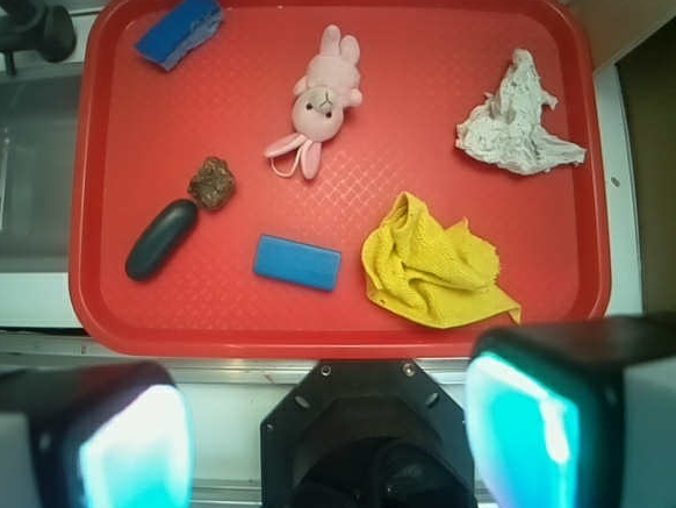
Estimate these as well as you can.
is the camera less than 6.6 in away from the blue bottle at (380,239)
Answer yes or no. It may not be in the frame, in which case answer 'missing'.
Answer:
missing
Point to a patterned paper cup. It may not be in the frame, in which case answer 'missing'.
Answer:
missing
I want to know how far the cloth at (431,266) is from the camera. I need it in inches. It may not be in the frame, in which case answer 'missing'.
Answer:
~9.9 in
